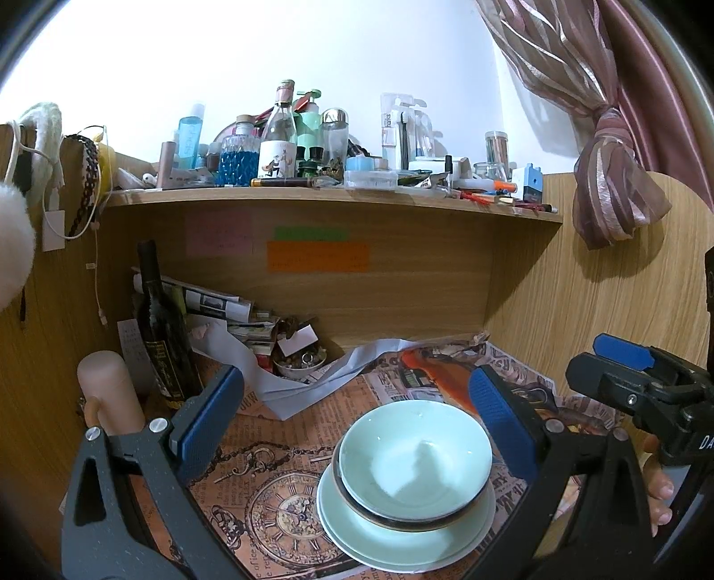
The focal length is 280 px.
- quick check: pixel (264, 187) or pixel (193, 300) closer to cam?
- Pixel (264, 187).
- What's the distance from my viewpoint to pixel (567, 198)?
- 372 mm.
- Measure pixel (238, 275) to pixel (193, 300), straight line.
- 144 mm.
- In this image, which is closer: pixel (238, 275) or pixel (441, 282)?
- Pixel (238, 275).
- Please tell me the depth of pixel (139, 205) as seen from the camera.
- 411 mm.
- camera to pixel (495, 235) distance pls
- 604 mm.
